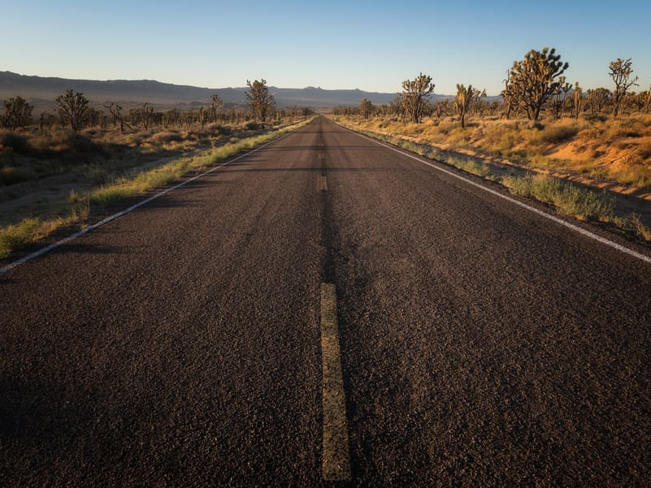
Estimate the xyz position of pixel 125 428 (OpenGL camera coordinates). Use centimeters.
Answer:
(-115, -106, -211)

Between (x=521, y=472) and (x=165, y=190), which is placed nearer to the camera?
(x=521, y=472)

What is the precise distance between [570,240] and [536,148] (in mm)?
15859

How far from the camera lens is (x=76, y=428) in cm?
212

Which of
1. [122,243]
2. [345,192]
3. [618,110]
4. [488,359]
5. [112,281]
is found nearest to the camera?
[488,359]

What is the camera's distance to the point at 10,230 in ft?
19.0

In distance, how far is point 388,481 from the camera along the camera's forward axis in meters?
1.73

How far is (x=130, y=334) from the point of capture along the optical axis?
9.97ft

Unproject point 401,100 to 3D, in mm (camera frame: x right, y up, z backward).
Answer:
(15004, 28445, -70238)

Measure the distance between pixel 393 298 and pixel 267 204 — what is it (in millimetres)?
4673

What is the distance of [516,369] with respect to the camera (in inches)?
97.1

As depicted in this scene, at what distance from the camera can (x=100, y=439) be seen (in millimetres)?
2042

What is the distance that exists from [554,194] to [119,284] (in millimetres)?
8160

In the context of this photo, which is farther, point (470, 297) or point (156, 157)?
point (156, 157)

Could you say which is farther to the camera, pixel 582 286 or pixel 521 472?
pixel 582 286

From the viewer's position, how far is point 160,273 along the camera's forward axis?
14.0ft

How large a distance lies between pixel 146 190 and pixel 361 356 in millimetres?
8725

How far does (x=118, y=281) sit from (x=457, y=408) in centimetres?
370

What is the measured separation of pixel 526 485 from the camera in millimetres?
1690

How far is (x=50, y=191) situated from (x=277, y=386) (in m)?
14.4

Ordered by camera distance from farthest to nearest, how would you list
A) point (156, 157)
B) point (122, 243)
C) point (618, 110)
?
point (618, 110)
point (156, 157)
point (122, 243)

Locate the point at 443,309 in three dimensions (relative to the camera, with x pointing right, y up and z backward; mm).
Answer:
(1092, -607, -3268)

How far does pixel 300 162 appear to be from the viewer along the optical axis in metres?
14.4
